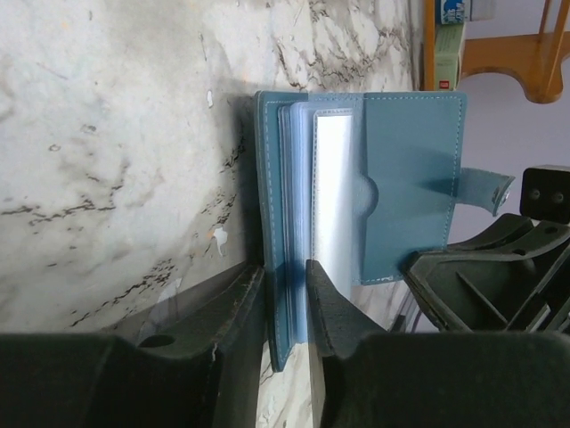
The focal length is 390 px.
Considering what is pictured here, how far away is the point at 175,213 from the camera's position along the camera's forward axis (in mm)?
108

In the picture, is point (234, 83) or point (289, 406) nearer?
point (234, 83)

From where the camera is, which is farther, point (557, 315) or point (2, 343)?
point (557, 315)

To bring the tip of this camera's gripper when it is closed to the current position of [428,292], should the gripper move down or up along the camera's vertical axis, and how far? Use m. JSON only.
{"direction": "down", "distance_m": 0.024}

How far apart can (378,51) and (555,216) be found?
0.603 feet

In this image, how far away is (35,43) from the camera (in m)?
0.071

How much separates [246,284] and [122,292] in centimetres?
3.5

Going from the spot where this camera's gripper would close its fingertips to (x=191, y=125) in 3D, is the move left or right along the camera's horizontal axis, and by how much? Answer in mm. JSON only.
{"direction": "left", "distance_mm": 26}

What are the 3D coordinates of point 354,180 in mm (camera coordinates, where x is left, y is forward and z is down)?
(-34, 191, -17)

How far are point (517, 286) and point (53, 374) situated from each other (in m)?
0.266

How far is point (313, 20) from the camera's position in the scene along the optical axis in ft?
0.600

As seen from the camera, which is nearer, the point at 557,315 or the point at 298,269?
the point at 298,269

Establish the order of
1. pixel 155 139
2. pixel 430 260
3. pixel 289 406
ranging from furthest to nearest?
pixel 430 260
pixel 289 406
pixel 155 139

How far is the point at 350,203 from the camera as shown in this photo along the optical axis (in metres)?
0.189

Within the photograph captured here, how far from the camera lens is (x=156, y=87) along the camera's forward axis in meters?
0.098

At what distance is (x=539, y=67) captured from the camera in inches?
19.53

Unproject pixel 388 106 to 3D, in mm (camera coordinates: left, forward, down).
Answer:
(-51, 186, -52)

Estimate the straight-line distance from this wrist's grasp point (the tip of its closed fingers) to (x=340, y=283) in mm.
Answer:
50

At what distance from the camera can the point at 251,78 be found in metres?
0.137

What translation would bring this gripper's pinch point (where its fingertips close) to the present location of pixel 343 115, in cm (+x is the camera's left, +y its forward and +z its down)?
(-2.5, 1.4, -6.2)

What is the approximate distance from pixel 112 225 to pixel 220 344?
0.128 feet

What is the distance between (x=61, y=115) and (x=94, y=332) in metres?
0.047

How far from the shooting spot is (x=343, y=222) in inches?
7.18

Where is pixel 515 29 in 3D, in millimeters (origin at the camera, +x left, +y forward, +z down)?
(-345, 560, -276)

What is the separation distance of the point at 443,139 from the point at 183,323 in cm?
16.5

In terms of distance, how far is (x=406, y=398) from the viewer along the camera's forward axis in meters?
0.030

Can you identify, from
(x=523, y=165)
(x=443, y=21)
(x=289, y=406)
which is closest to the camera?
(x=289, y=406)
